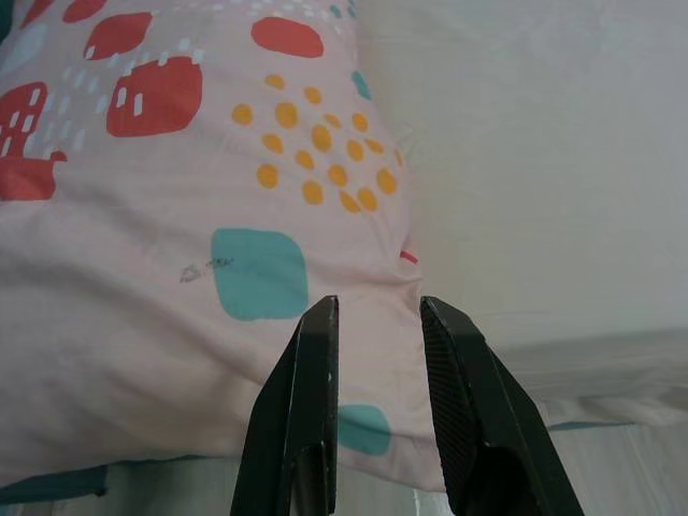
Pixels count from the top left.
Point 344,19 lies at roughly 15.9in from the camera.
Of the two, point 65,320 and point 382,170, the farther is point 382,170.
Comparing point 487,387 with point 389,453, the object at greater depth is point 389,453.
Point 30,415 sits 9.1in from the camera.
Measured from the camera, point 588,284 is 13.1in away.
